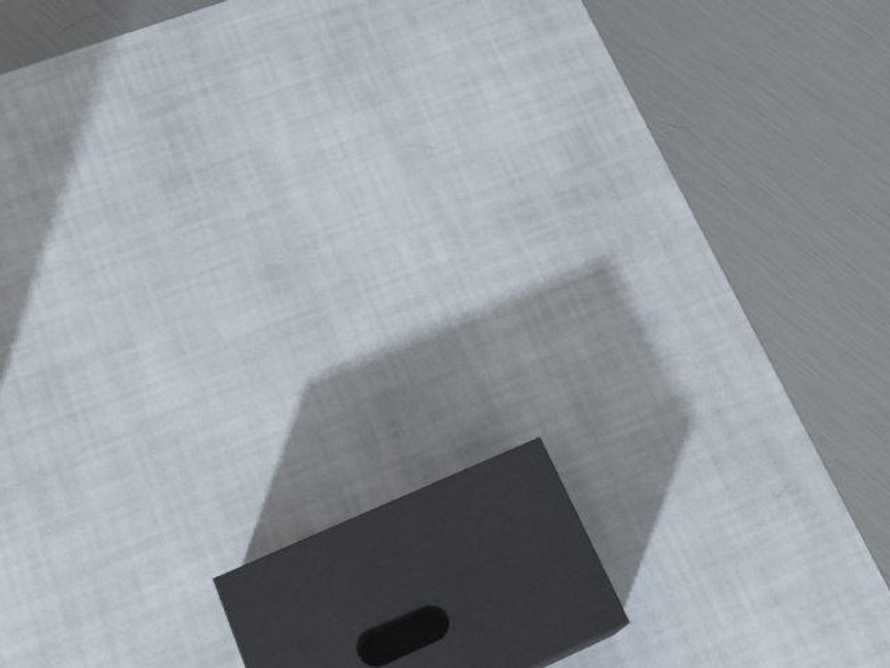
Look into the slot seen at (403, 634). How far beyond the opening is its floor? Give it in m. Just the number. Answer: 0.016
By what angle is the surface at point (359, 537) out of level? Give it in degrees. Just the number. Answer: 0
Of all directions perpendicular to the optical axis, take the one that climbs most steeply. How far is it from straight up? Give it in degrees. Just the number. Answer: 70
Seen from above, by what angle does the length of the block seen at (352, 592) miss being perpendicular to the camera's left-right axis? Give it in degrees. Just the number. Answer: 66
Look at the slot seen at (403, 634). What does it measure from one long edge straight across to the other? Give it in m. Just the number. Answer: 0.009
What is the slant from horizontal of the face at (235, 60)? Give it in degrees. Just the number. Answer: 0
